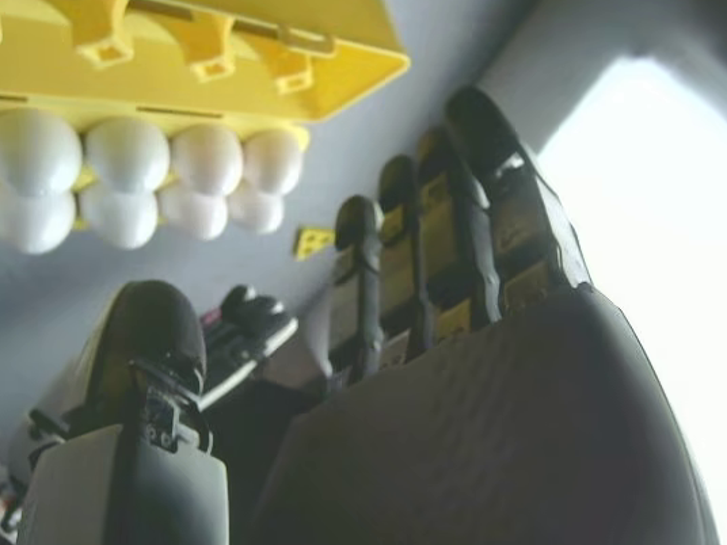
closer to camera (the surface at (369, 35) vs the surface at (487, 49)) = The surface at (369, 35)
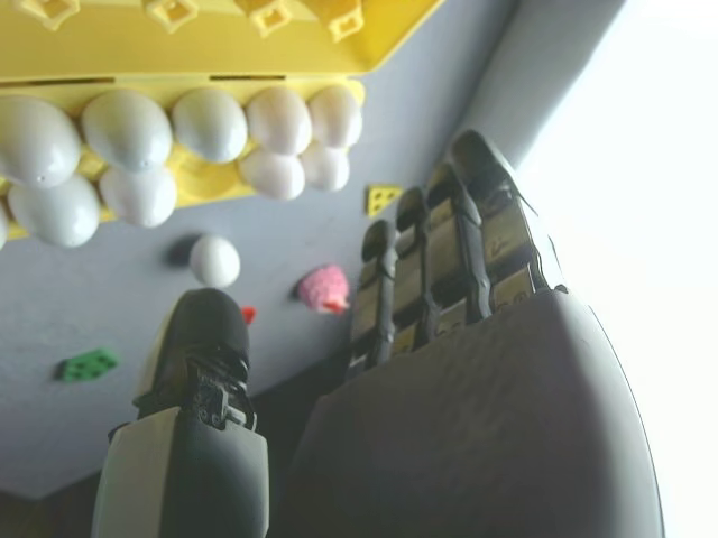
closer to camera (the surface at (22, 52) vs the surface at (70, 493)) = The surface at (22, 52)
